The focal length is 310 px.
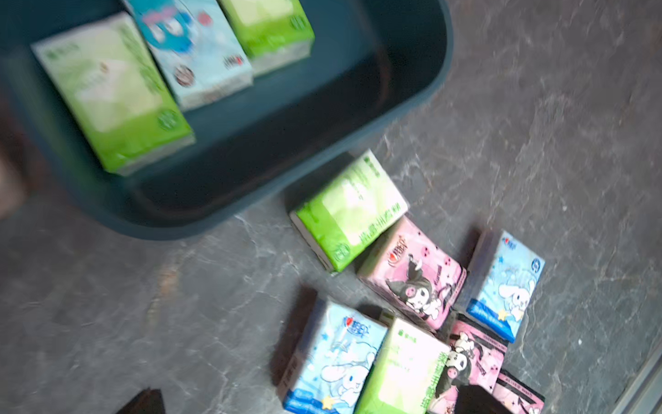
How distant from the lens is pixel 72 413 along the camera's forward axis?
0.17 metres

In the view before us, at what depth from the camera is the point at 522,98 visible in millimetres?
324

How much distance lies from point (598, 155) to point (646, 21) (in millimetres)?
180

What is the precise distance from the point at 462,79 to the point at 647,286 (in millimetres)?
302

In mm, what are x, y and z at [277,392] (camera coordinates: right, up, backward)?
(-38, -122, -207)

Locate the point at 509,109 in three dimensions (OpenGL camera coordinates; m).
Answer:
(0.172, 0.087, -0.317)

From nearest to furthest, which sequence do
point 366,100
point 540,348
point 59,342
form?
point 59,342
point 366,100
point 540,348

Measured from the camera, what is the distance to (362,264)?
0.25 meters

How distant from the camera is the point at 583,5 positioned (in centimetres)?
36.8

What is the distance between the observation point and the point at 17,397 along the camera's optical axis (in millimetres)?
165

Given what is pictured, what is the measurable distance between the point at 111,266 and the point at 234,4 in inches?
6.98

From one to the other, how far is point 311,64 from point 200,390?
0.24m

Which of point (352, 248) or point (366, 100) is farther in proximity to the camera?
point (366, 100)

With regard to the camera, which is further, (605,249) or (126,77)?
(605,249)

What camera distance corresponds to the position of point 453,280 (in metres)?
0.24

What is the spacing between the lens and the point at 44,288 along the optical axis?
175 millimetres

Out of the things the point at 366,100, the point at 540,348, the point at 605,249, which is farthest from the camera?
the point at 605,249

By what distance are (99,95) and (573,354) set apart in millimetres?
444

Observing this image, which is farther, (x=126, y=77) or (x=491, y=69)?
(x=491, y=69)

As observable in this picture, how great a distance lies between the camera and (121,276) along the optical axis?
0.625ft

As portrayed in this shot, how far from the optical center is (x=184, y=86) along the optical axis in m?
0.18

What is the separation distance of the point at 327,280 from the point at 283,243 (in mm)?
44

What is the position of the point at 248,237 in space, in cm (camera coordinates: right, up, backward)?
(-6.1, -2.1, -22.1)
